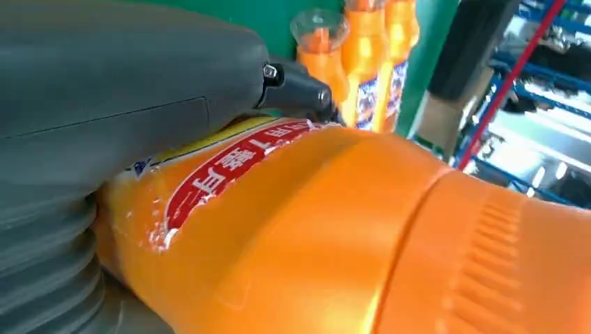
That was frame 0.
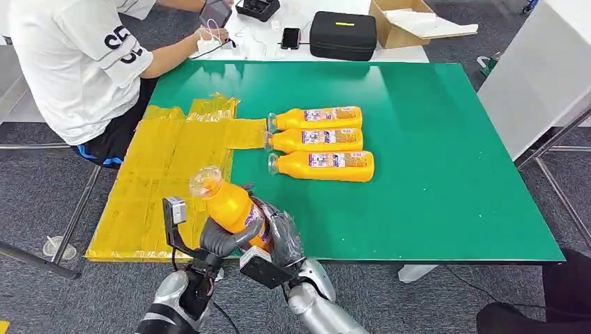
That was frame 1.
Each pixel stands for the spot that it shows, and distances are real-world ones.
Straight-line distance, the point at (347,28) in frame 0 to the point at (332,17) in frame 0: 2 cm.
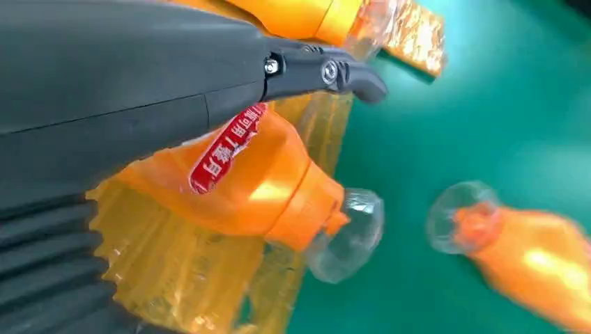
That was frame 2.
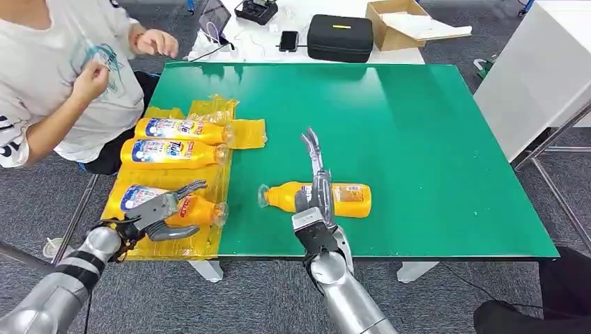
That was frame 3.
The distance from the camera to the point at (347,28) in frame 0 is 32 cm.
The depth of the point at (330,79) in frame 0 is 32 cm.
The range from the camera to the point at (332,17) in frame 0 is 32 cm.
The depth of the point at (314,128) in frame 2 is 23 cm.
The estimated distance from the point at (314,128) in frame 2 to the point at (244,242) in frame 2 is 10 cm.
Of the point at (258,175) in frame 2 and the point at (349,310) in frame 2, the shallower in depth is the point at (258,175) in frame 2.
